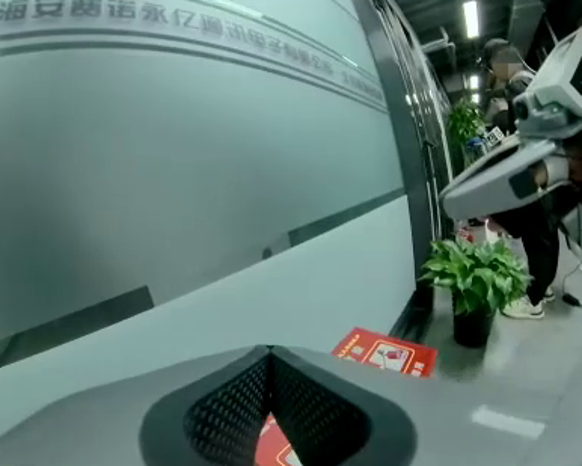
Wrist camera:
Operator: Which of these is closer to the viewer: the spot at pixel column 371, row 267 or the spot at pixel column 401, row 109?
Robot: the spot at pixel column 371, row 267
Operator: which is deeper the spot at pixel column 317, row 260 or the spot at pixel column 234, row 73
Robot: the spot at pixel column 317, row 260
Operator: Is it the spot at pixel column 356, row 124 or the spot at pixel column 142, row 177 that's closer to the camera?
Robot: the spot at pixel column 142, row 177
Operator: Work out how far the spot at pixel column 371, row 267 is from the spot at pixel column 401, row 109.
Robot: 0.930 m
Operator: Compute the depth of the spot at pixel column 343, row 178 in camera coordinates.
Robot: 0.726 m
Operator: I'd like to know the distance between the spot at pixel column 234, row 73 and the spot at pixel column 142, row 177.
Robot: 0.314 m
